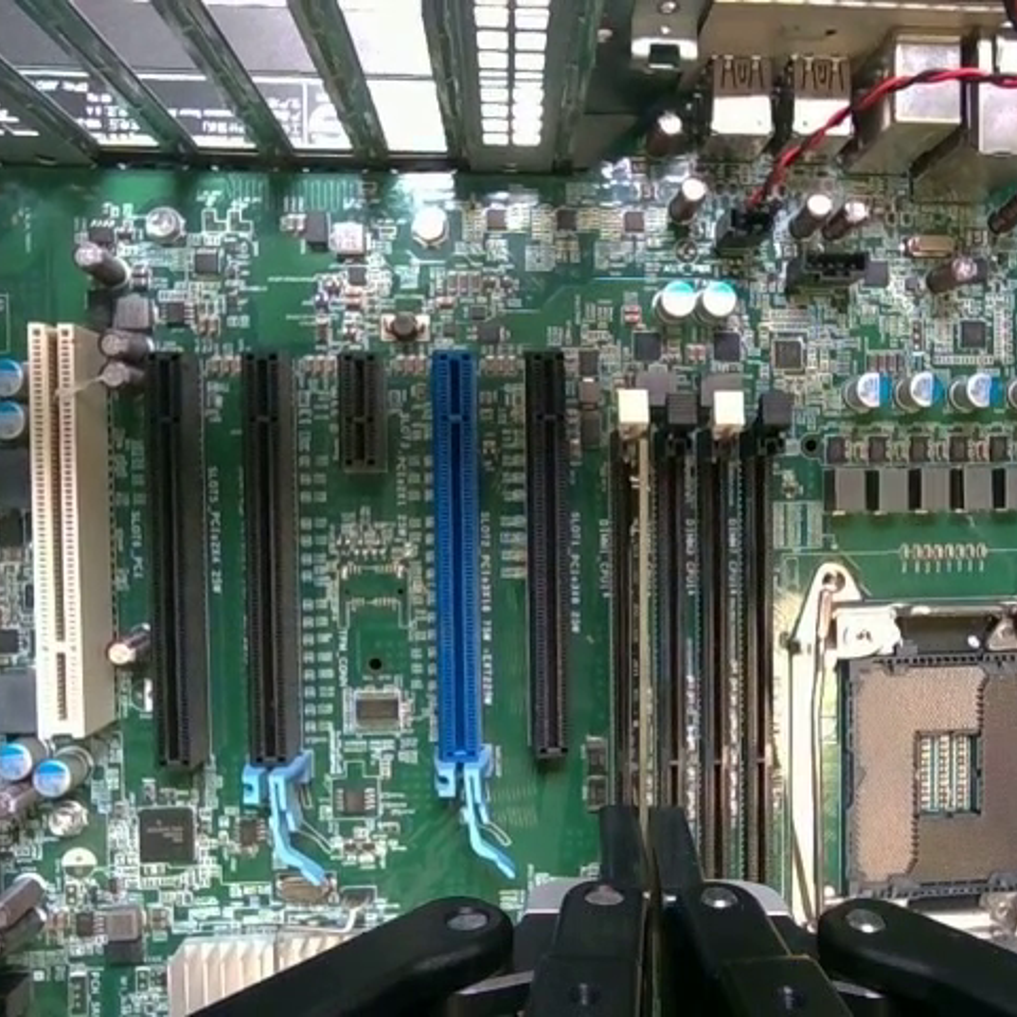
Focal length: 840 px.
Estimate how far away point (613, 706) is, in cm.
19.6
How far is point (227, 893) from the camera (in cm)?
19.0
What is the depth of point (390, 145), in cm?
18.0
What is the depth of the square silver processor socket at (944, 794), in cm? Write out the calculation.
Physical size: about 5.7 cm
Endpoints: (944, 662), (944, 893)
Size in pixels = 893 - 662 = 231 px
Depth = focal length * physical size / size in pixels = 840 * 5.7 / 231 = 20.7 cm
